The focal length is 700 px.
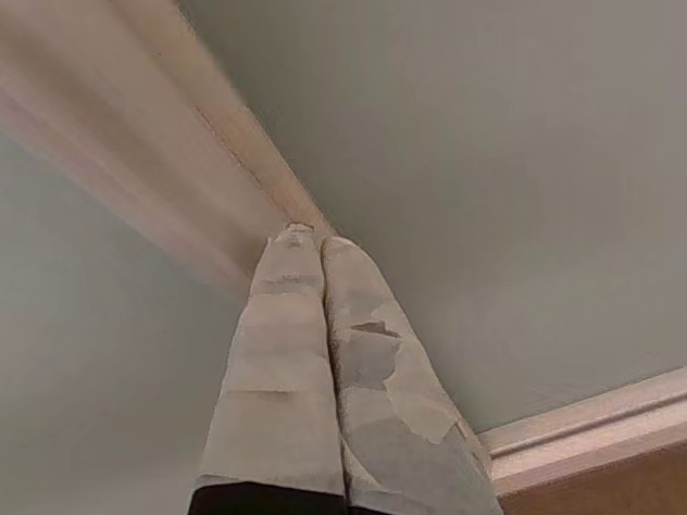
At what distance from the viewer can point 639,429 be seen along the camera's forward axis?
71.1 cm

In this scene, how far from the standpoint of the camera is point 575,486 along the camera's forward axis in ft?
2.472

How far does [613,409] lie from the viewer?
0.706 metres

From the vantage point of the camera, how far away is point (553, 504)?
751mm
